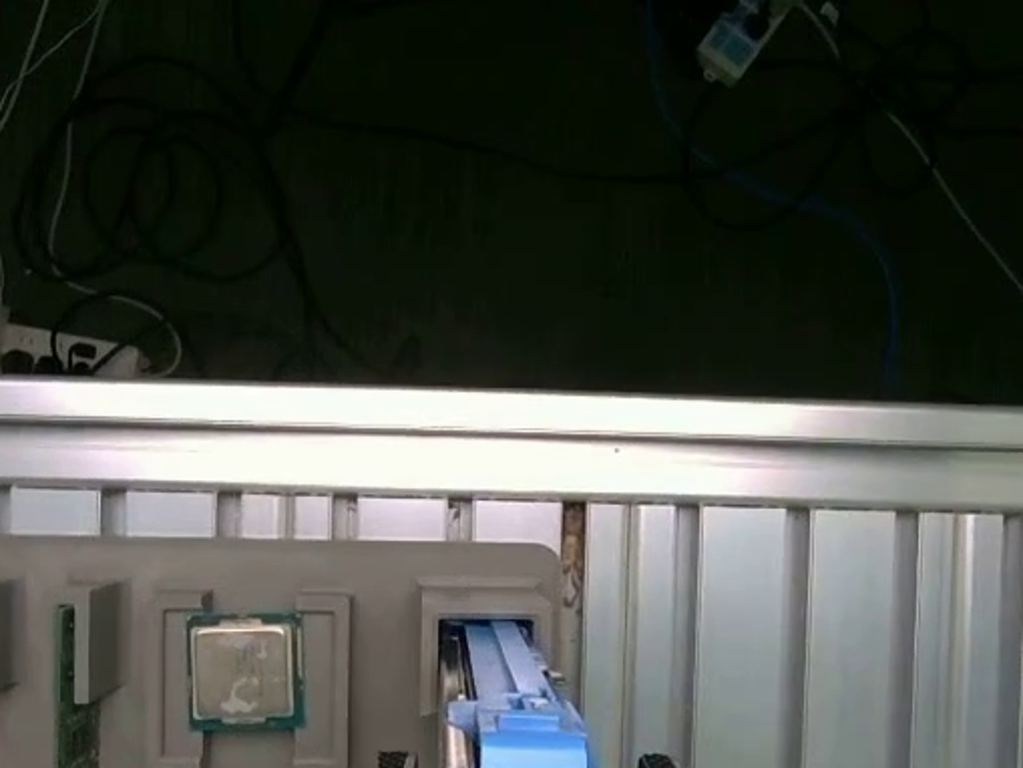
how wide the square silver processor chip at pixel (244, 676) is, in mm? Around 33 millimetres.
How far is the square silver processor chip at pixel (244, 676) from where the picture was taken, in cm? Around 25.3 centimetres.
